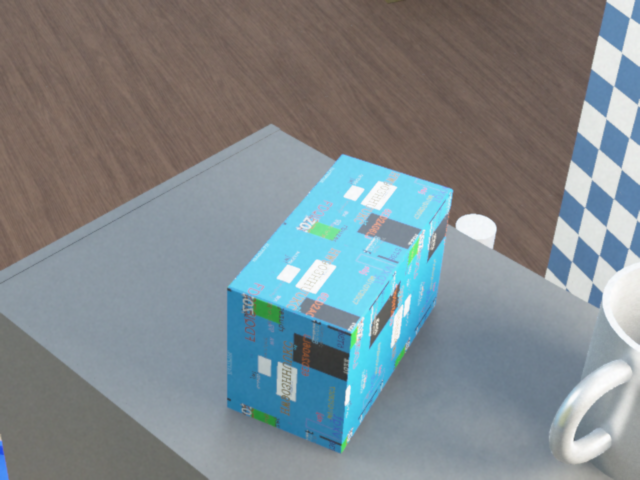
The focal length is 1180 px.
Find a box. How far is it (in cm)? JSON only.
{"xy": [335, 301], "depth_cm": 50.7}
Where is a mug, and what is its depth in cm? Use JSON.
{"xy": [616, 374], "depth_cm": 49.4}
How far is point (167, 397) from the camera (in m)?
0.563
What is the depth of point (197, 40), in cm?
277.2
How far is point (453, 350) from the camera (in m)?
0.598
